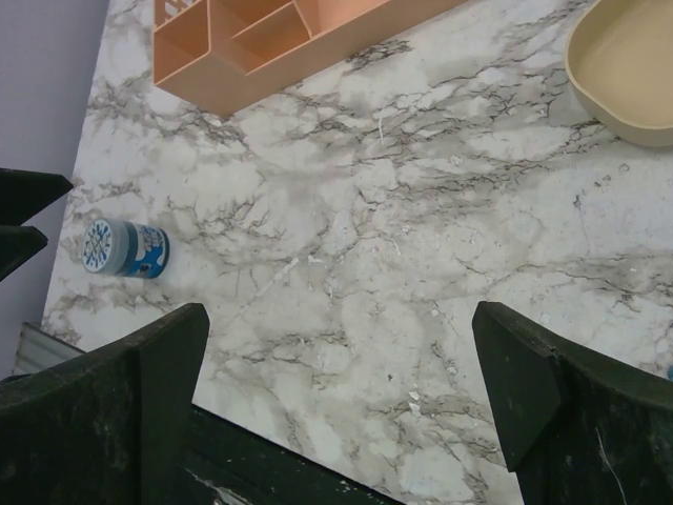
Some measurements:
lens-to-surface at column 494, row 91 distance (centimetres): 35.3
lens-to-surface at column 667, row 390 distance (centimetres): 7.2
lens-to-surface at column 578, row 74 distance (centimetres): 30.7
lens-to-surface at column 138, row 104 distance (centimetres): 63.5
lens-to-surface at column 2, row 431 distance (centimetres): 6.5
